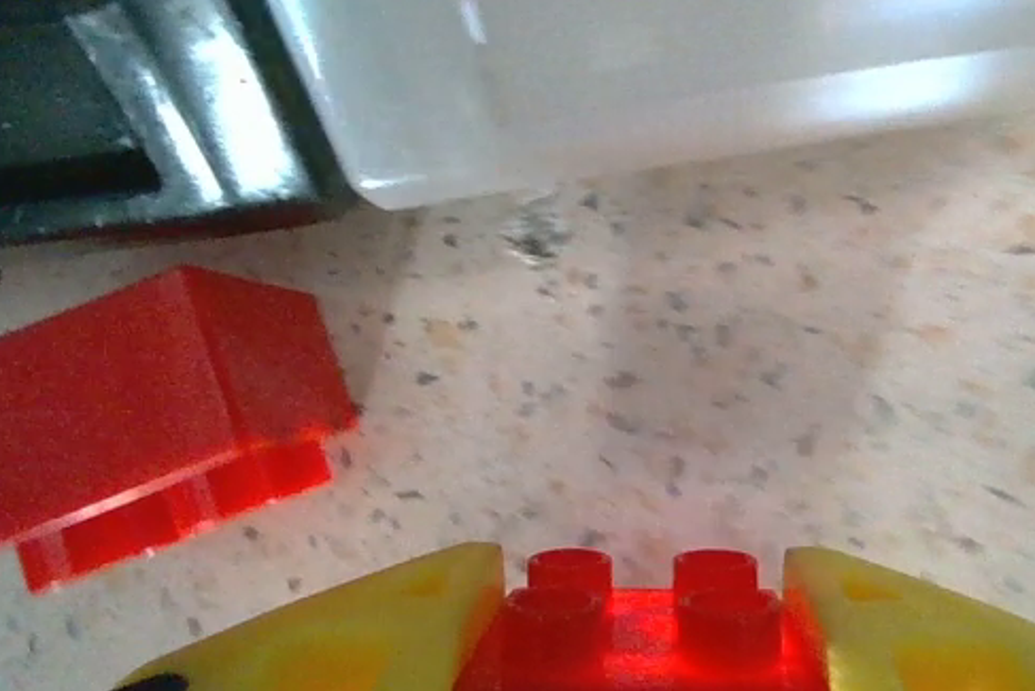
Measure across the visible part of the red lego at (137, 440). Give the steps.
Real size ~ 2.5 cm
Edge pixels: (85, 305), (176, 540)
Apparent size = sqrt((176 - 85)**2 + (540 - 305)**2) = 252 px
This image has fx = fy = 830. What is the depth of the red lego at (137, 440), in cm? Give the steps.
Distance = focal length * real size / apparent size = 830 * 2.5 / 252 = 8.2 cm
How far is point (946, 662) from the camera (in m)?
0.07
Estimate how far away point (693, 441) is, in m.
0.11
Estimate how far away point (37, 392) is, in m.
0.08
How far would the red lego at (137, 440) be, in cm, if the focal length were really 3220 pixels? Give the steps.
Distance = focal length * real size / apparent size = 3220 * 2.5 / 252 = 31.9 cm
